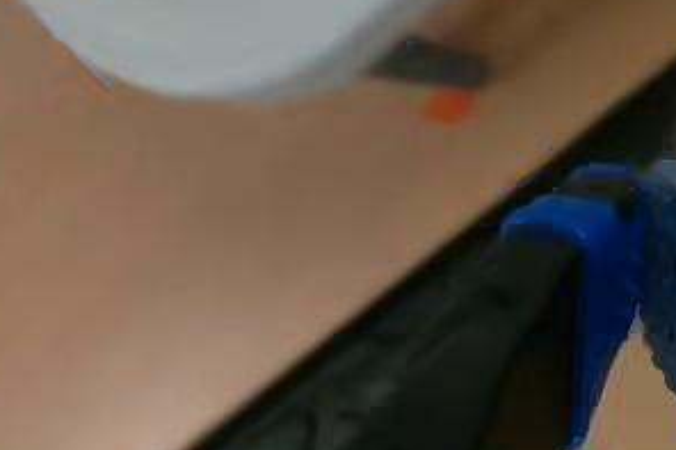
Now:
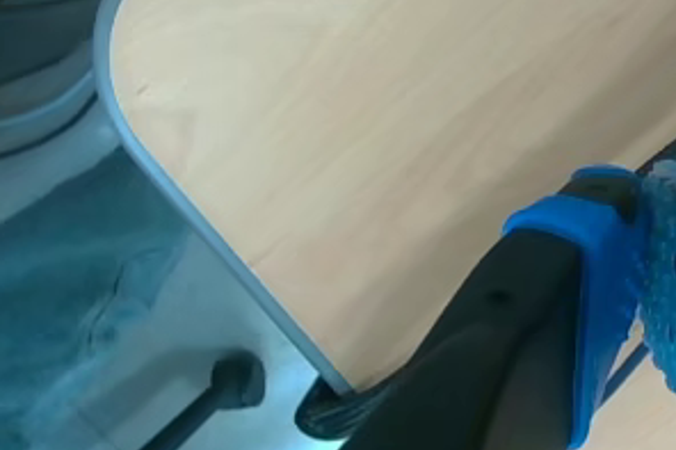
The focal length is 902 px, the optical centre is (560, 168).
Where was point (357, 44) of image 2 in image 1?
out of view
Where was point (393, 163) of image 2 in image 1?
out of view
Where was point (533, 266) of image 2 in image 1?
on the gripper
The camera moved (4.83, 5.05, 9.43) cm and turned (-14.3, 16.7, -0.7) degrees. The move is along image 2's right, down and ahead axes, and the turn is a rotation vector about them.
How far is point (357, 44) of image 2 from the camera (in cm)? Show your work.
In image 1: out of view, so can't triangulate
Depth by eye ≈ 32.3 cm
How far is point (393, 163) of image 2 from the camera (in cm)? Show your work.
In image 1: out of view, so can't triangulate
Depth by eye ≈ 33.6 cm
